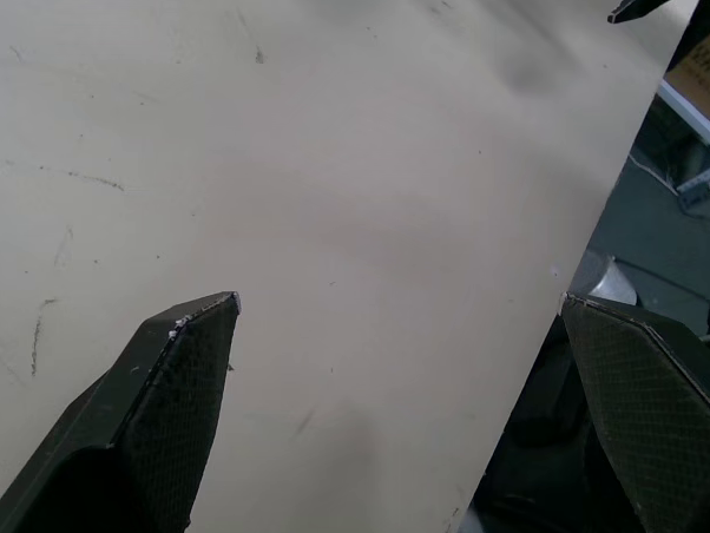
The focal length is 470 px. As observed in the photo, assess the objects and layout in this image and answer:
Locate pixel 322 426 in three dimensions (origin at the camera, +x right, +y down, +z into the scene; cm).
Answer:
(-0.9, 4.3, 12.5)

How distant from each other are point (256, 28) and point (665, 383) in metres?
0.178

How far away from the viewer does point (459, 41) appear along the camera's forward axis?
227mm

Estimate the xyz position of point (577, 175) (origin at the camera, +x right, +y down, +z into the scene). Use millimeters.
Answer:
(108, -44, 223)

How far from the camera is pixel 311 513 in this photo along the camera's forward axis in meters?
0.112

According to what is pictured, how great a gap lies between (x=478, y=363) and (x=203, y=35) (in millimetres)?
153

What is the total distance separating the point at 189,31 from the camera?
0.167 metres

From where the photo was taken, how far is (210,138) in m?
0.152

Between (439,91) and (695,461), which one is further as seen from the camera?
(439,91)

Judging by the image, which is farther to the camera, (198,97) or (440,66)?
(440,66)

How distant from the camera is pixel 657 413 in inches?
2.71

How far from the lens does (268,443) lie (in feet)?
0.376

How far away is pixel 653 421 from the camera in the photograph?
70mm

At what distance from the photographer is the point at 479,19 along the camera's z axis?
0.243 m

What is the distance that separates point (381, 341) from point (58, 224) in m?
0.097

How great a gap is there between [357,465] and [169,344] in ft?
0.246

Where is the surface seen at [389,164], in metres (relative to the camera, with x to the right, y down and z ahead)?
(0.013, -0.039, 0.179)

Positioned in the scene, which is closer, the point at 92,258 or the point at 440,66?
the point at 92,258

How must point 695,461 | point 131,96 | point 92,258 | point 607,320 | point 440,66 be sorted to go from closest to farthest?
1. point 695,461
2. point 607,320
3. point 92,258
4. point 131,96
5. point 440,66

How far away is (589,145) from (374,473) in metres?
0.199

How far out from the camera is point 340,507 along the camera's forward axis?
4.62 inches

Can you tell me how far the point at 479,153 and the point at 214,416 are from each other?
161mm

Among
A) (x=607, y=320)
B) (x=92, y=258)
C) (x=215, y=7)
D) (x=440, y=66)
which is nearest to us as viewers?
(x=607, y=320)
